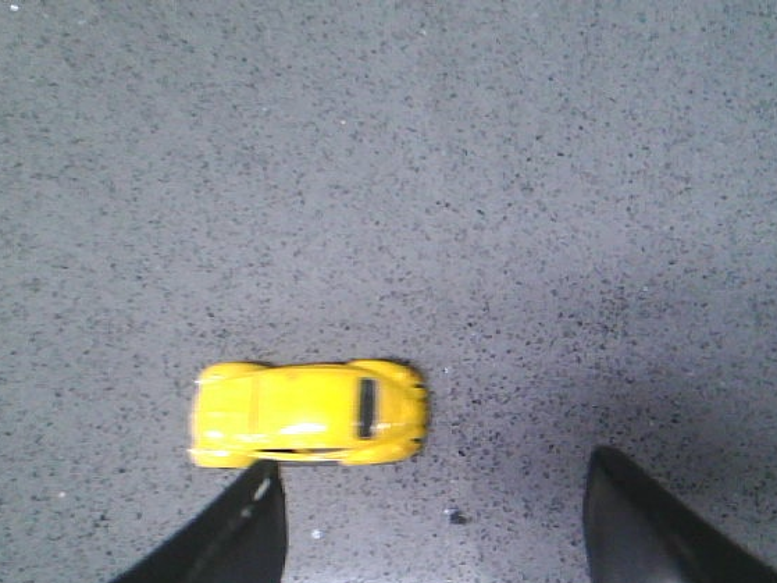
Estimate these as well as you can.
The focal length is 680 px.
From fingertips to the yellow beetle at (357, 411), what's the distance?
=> 17.4 centimetres
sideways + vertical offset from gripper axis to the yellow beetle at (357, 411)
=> left by 3.3 centimetres and down by 6.6 centimetres
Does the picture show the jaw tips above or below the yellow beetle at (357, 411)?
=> below
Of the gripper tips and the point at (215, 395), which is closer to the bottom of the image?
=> the gripper tips
